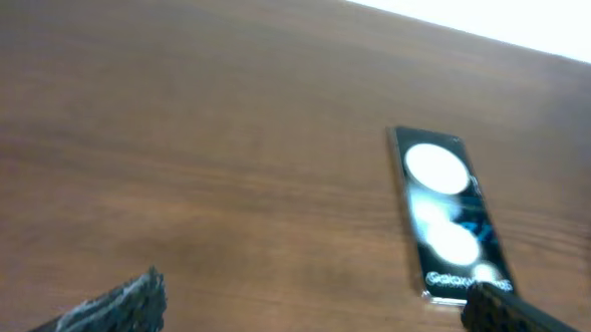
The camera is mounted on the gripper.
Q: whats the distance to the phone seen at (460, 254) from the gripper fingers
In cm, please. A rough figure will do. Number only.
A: 17
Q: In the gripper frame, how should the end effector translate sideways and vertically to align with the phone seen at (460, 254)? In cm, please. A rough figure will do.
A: right: 10, down: 8
